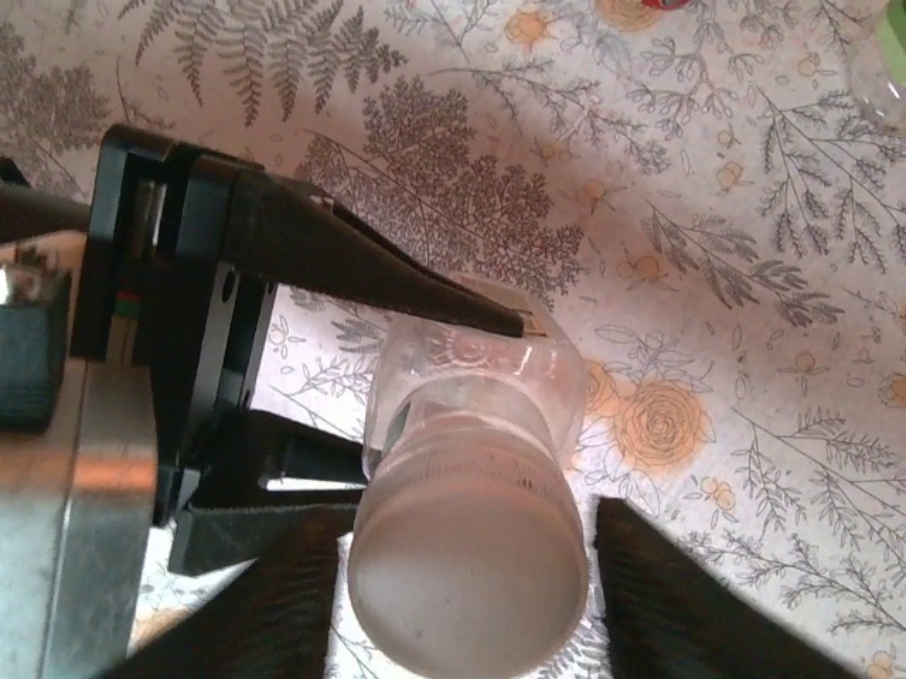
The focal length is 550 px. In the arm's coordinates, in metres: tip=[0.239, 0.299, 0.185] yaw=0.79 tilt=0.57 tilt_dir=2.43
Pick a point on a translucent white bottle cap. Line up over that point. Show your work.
Translucent white bottle cap: at (467, 552)
Spot straight below the gripper: (466, 529)
Offset right in the picture ≈ 0.001 m
Offset up in the picture ≈ -0.001 m
Picture right, in the arm's axes = (cos(yaw), sin(yaw)) = (cos(0.79), sin(0.79)) = (0.704, 0.710)
Picture up, in the arm's axes = (-sin(yaw), cos(yaw)) = (-0.710, 0.704)
Move = offset right × picture right + offset up × picture up = 0.001 × (0.704, 0.710) + (-0.001) × (-0.710, 0.704) = (0.001, 0.000) m
New position = tip + move = (0.239, 0.299) + (0.001, 0.000) = (0.240, 0.299) m
Distance to move = √(0.001² + 0.000²) = 0.001 m
Lined up to begin with (within 0.02 m)? 0.001 < 0.02, so yes
